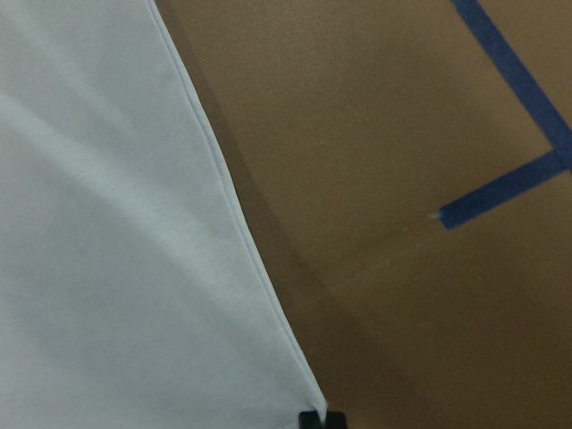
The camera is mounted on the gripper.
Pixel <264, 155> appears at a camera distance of 19.9 cm.
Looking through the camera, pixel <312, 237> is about 18.7 cm away.
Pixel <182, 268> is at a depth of 19.3 cm.
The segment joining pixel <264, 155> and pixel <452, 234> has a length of 9.2 cm.
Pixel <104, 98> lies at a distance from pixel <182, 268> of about 10.3 cm.
